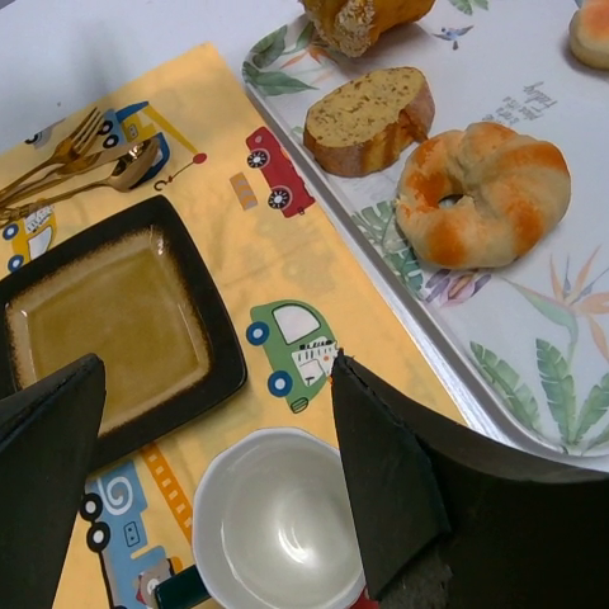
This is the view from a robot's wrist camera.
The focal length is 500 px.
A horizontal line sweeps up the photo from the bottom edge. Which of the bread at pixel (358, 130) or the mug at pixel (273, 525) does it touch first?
the mug
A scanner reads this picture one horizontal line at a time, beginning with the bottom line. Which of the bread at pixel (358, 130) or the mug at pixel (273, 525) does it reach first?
the mug
